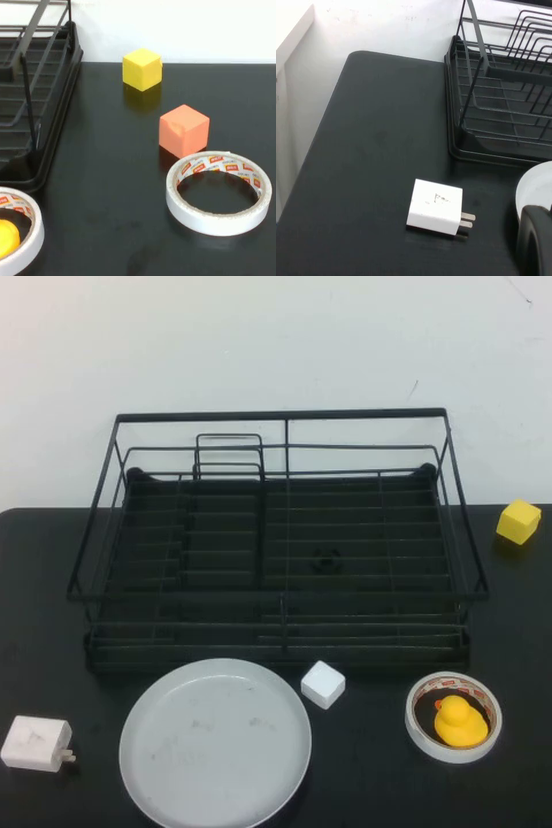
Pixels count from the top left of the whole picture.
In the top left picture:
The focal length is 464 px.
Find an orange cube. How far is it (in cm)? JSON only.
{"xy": [185, 129], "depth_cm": 49.8}
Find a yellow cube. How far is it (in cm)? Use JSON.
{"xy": [142, 68], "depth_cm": 60.3}
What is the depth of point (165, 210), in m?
0.455
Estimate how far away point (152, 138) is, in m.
0.544
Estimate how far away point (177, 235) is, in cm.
43.0
